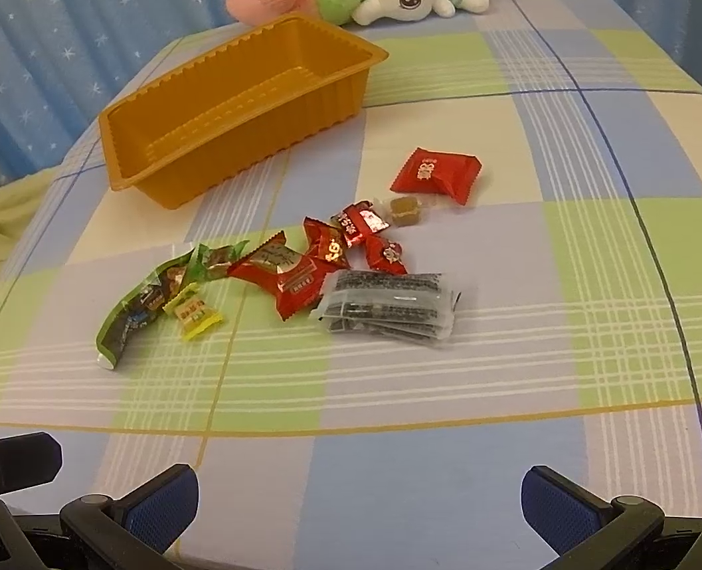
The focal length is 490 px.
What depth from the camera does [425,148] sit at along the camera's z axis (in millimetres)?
429

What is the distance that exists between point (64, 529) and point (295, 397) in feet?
0.732

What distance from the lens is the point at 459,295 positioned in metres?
0.309

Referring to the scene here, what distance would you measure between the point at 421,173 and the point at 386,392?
0.582 feet

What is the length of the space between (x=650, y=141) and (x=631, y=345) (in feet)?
0.759

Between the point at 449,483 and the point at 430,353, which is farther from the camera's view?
the point at 430,353

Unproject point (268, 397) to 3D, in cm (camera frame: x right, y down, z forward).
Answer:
(-5.1, 6.8, 29.6)

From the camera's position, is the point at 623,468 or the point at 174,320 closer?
the point at 623,468

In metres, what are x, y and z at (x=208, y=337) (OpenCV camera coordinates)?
(-0.100, 0.035, 0.339)

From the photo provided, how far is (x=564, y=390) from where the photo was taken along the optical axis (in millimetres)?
255

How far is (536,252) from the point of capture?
32.5cm

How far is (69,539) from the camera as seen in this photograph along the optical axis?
7.0 centimetres

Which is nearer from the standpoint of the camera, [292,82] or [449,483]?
[449,483]

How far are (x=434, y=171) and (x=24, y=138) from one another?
124.5 cm

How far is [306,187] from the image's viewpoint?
1.403 ft

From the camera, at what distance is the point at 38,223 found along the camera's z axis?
0.524 meters

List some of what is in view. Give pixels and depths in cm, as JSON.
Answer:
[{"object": "checked-cloth tabletop", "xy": [661, 317], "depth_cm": 26.9}]

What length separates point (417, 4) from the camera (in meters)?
0.611
